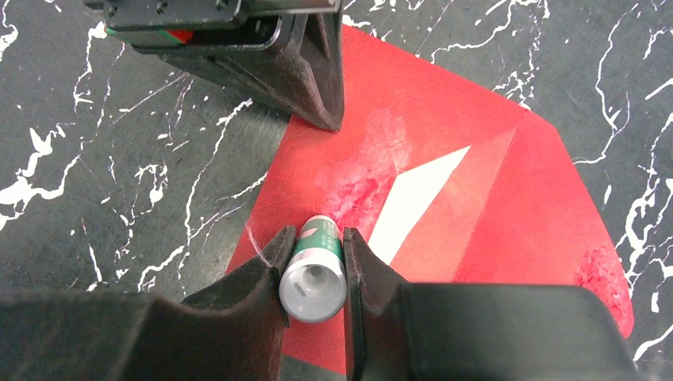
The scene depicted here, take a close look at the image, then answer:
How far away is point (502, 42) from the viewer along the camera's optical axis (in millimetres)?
178

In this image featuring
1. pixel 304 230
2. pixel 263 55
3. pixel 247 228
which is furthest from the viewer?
pixel 247 228

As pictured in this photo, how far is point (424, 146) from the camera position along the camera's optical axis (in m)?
0.174

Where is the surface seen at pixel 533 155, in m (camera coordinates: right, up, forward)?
(0.104, 0.020, 0.180)

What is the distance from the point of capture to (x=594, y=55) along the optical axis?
0.183 m

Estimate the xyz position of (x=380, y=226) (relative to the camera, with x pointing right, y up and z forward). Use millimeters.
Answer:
(22, -16, 173)

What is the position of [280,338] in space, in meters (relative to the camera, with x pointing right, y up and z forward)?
(-0.017, -0.045, 0.106)

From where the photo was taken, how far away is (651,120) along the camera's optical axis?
188 mm

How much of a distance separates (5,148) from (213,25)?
0.151 m

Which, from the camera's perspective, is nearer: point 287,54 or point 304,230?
point 287,54

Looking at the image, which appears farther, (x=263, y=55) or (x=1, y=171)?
(x=1, y=171)

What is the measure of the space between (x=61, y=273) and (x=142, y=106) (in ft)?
0.293

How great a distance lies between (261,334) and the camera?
77 millimetres

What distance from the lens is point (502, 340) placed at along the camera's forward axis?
0.030 meters

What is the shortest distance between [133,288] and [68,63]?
11.1 cm

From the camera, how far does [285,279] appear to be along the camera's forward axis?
0.101m

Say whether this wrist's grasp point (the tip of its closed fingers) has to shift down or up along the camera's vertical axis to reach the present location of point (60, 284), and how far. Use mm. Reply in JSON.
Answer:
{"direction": "down", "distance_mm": 26}

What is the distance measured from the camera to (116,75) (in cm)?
16.2

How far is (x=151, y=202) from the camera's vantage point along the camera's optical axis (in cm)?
16.6

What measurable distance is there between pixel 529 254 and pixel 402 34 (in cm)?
13.1

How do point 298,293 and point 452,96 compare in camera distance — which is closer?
point 298,293

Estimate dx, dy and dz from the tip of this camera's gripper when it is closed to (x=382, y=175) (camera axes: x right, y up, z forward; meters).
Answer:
(0.030, 0.027, 0.023)

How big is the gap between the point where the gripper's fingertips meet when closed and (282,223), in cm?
2.8

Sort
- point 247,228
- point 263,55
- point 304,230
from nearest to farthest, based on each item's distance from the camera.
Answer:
point 263,55 < point 304,230 < point 247,228

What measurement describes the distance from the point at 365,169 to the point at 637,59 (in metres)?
0.162

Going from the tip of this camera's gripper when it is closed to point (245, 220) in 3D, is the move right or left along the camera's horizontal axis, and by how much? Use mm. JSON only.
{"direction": "left", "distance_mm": 37}

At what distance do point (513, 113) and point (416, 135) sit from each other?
54 mm
